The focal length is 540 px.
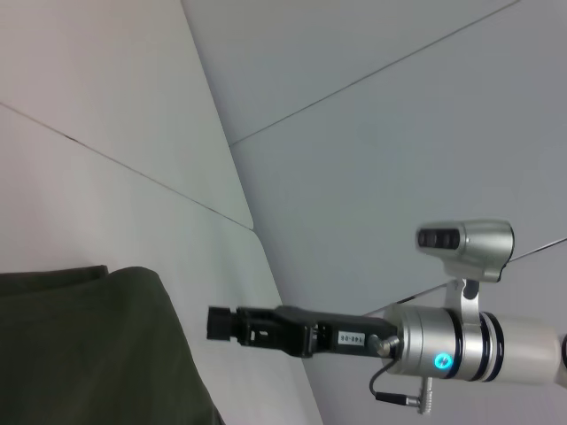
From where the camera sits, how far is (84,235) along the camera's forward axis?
0.463m

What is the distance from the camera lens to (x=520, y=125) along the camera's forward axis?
2.763 feet

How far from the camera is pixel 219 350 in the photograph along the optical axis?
0.607 meters

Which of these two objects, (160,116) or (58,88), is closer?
(58,88)

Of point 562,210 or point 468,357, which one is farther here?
point 562,210

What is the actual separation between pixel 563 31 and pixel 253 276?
0.614m

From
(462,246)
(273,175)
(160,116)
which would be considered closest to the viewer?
(462,246)

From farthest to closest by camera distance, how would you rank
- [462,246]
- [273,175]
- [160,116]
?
[273,175], [160,116], [462,246]

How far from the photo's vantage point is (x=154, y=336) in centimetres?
37.2

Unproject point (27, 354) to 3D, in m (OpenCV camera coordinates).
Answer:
(-0.136, 0.075, 0.295)

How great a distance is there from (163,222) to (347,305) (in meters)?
0.391

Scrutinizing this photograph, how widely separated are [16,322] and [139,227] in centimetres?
25.0

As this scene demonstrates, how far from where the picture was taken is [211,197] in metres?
0.798

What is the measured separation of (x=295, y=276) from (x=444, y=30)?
0.484 meters

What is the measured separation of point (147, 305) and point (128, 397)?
63mm

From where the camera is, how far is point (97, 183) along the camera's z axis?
1.703ft

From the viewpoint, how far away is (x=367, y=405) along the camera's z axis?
0.849 metres

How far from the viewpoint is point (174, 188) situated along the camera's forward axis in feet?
2.263

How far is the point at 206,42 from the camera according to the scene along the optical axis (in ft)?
3.537

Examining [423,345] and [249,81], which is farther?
[249,81]

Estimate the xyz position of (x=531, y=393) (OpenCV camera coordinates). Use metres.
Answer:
(0.361, 0.253, 0.776)

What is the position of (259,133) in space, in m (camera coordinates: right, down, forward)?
(-0.035, -0.154, 1.003)

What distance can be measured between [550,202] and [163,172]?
564mm
